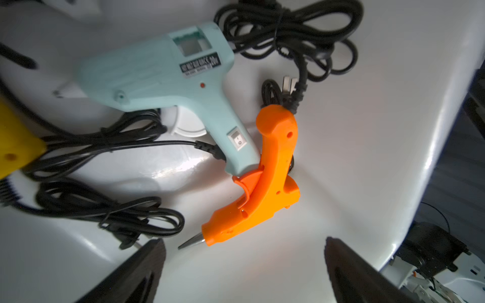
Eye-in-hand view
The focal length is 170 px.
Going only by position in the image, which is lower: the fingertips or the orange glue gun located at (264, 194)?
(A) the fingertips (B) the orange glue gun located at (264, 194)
(A)
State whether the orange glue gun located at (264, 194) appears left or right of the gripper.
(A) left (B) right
(B)
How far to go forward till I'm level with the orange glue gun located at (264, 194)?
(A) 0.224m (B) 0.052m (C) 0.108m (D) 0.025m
(B)
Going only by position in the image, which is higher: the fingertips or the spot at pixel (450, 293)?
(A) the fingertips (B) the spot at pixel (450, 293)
(A)
